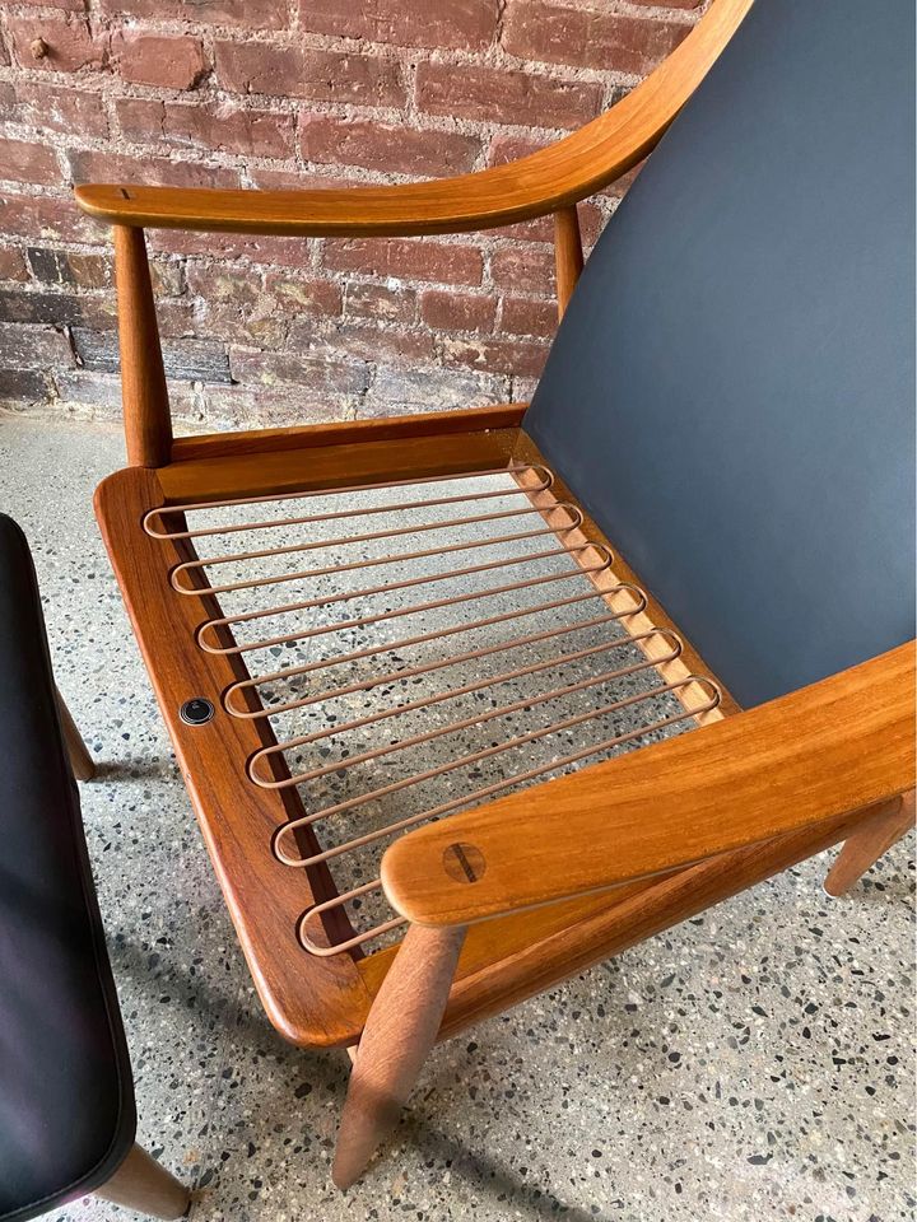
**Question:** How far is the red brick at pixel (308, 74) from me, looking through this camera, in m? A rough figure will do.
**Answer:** Roughly 1.3 meters.

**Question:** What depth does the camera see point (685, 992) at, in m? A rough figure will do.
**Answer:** Roughly 1.2 meters.

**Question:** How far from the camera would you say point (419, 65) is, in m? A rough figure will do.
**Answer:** Somewhere near 1.3 meters.

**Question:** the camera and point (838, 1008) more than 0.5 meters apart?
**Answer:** Yes

